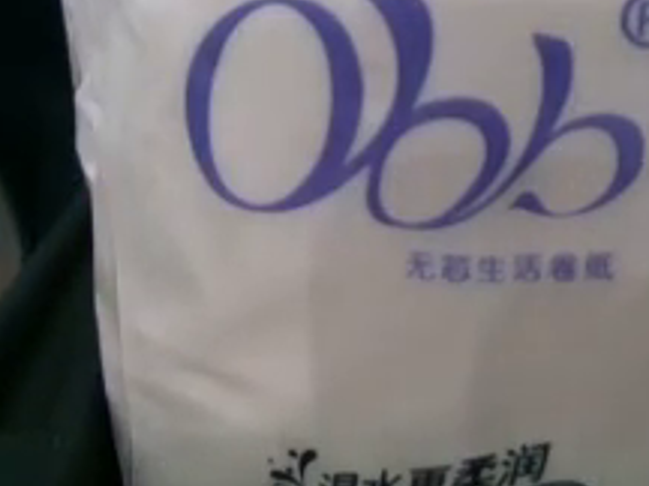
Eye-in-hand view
How far off is pixel [392, 454] from whoever took this picture? [cm]
Answer: ~7.2 cm
Is pixel [521, 343] more than 4.2 cm from where the picture was taken? (yes/no)
Answer: yes
how far apart pixel [136, 124] and pixel [470, 460]
[cm]
Answer: ~3.4 cm
Give me the depth of pixel [470, 460]. [cm]
Answer: ~7.2 cm
From pixel [392, 454], how far is pixel [521, 343]? [cm]
Answer: ~1.3 cm
Give the depth of pixel [428, 178] relative to the camera. [cm]
Answer: ~6.4 cm
Is pixel [136, 124] in excess of 4.1 cm from the lens? (yes/no)
Answer: yes
